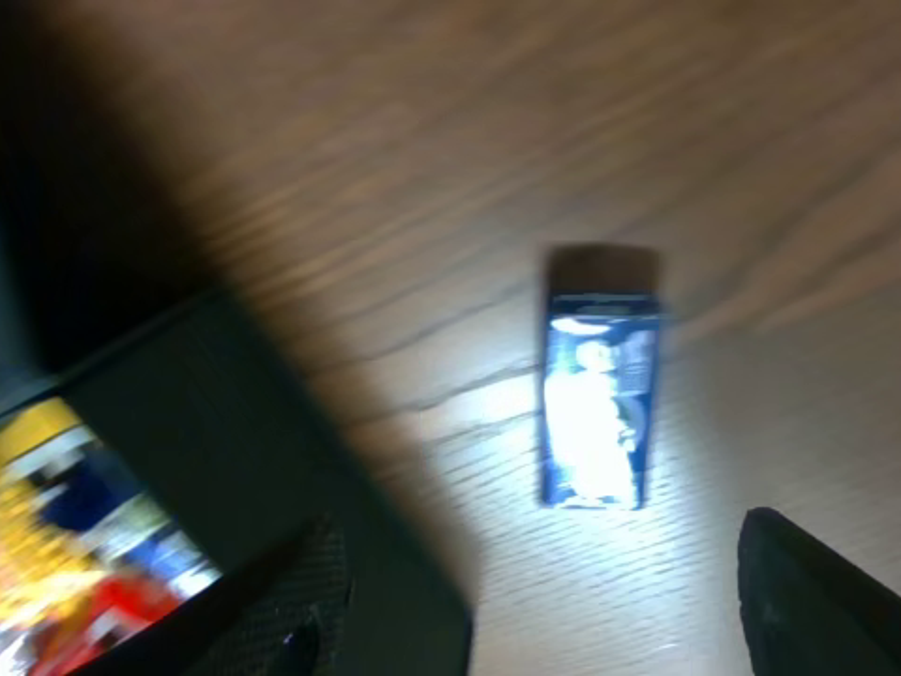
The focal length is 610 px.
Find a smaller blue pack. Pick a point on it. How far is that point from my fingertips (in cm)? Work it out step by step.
Where the fingertips would meet: at (531, 559), depth ≈ 9.5 cm
Smaller blue pack: at (603, 325), depth ≈ 18.9 cm
Forward = object depth − fingertip depth = 18.9 − 9.5 = 9.4 cm
Right of the fingertips ≈ 2.2 cm
Down from the fingertips ≈ -3.8 cm
Distance = √(forward² + right² + down²) = √(9.4² + 2.2² + (-3.8)²) = 10.4 cm
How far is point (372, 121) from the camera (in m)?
0.189
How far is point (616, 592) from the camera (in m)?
0.261
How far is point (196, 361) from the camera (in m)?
0.185
